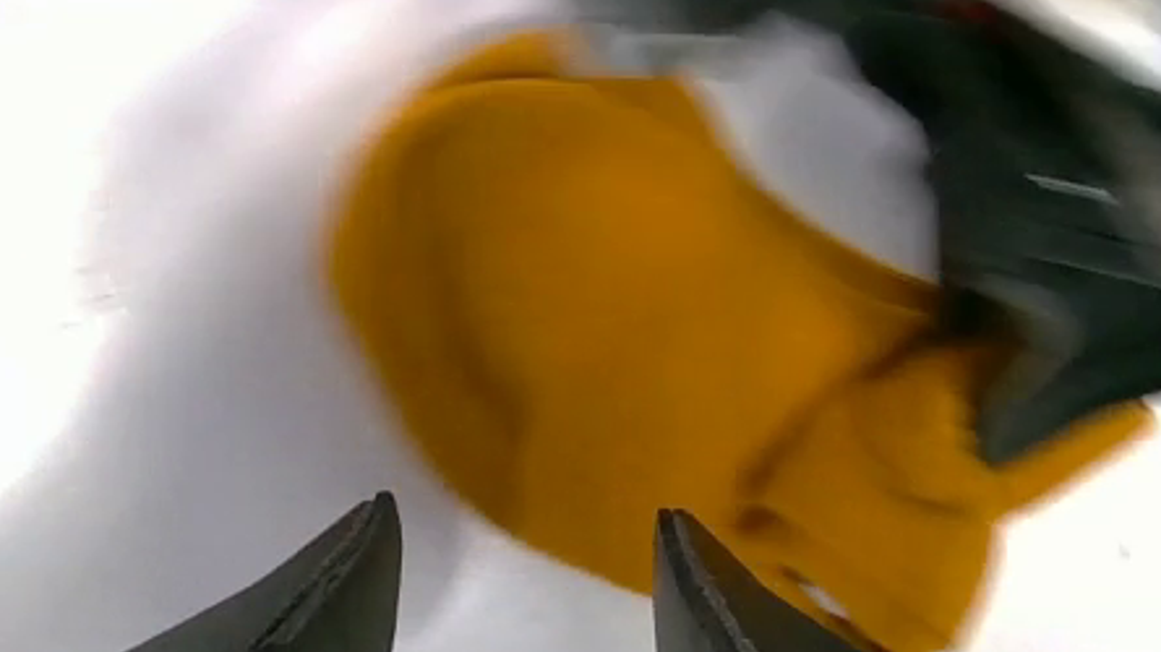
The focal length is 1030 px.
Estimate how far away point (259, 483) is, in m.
0.185
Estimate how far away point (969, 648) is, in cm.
25.3
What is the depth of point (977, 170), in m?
0.121
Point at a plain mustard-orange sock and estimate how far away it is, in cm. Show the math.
Location: (601, 327)
Opposite edges: (369, 152), (982, 578)
Size in the image = sqrt((982 - 369)^2 + (578 - 152)^2) = 746 px
True size ≈ 14.3 cm
Distance from the camera = focal length * true size / size in the image = 1030 * 14.3 / 746 = 19.7 cm
